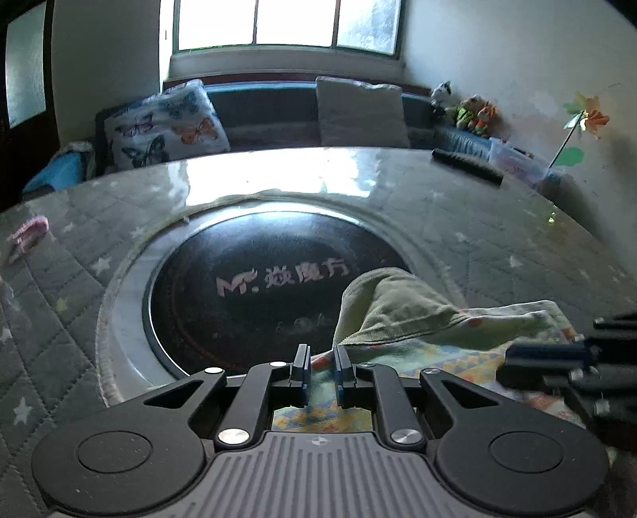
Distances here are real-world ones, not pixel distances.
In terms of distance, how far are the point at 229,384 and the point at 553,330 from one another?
0.246m

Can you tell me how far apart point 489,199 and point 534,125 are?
154.1cm

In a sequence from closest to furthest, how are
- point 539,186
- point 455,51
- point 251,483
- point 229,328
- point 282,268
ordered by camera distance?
point 251,483 < point 229,328 < point 282,268 < point 539,186 < point 455,51

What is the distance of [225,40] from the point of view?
175.6cm

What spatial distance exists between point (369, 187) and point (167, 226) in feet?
0.891

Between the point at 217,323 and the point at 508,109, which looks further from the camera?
the point at 508,109

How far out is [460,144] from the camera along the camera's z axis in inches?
66.80

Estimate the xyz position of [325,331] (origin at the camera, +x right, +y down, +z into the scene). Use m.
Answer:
(0.003, 0.037, 0.207)

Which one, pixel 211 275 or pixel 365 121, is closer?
pixel 211 275

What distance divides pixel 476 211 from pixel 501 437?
1.327 feet

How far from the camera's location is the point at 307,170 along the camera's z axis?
0.432 metres

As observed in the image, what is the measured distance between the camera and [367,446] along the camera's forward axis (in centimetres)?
5.6

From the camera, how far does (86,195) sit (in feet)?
1.147

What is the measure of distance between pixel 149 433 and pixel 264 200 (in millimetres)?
321

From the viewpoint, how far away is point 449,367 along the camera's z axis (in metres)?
0.157

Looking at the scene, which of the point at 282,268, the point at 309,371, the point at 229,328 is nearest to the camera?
the point at 309,371

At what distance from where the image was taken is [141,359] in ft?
0.552

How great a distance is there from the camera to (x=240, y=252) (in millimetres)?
268

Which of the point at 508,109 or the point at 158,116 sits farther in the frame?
the point at 508,109

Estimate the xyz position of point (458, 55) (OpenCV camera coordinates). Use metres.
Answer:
(1.058, -1.724, 1.599)

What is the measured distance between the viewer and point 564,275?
0.284m

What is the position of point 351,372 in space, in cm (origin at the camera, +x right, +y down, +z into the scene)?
(1.2, 3.8, 11.7)

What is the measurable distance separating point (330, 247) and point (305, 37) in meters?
2.658
